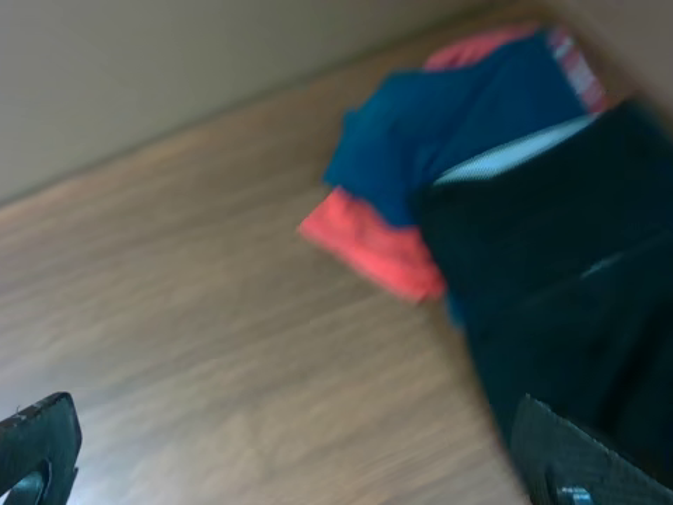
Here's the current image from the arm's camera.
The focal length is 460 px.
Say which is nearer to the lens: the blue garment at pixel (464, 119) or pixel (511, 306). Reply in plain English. Between the blue garment at pixel (464, 119) and pixel (511, 306), the one closer to the camera is pixel (511, 306).
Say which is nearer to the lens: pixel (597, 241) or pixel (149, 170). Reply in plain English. Between pixel (597, 241) and pixel (149, 170), the one closer to the camera is pixel (597, 241).
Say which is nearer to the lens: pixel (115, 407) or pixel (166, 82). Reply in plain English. Between pixel (115, 407) and pixel (166, 82), the one closer to the camera is pixel (115, 407).
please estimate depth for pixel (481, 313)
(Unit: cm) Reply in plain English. Seen from the camera, pixel (481, 313) lies at a depth of 33.7 cm.
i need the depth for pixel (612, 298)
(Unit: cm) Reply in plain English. Pixel (612, 298) appears at a camera distance of 32.9 cm.
